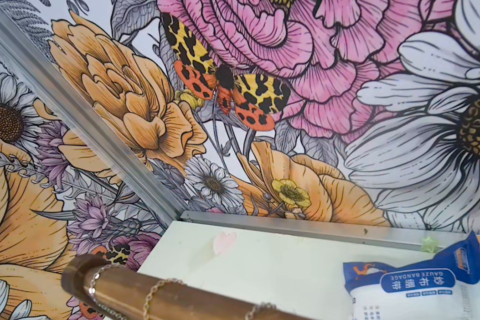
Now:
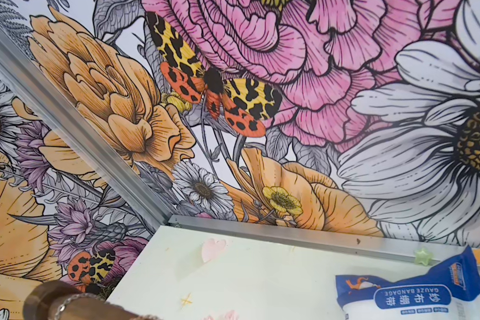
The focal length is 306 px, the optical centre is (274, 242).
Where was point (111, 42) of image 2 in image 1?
[128, 42]
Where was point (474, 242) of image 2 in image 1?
[479, 229]
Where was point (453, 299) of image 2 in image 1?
[457, 282]
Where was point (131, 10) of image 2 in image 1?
[147, 11]
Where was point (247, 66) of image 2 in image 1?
[257, 62]
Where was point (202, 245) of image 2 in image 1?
[213, 238]
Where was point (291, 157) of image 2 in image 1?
[299, 149]
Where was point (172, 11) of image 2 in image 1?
[186, 11]
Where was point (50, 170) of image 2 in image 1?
[69, 168]
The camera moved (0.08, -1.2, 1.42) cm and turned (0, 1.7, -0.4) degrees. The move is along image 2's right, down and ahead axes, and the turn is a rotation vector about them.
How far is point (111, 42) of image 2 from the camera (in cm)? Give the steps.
In image 1: (128, 42)
Lens distortion: small, but non-square pixels can throw off triangulation
Depth ~ 35.7 cm
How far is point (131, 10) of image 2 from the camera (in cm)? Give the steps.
In image 1: (147, 11)
Lens distortion: small, but non-square pixels can throw off triangulation
Depth ~ 30.8 cm
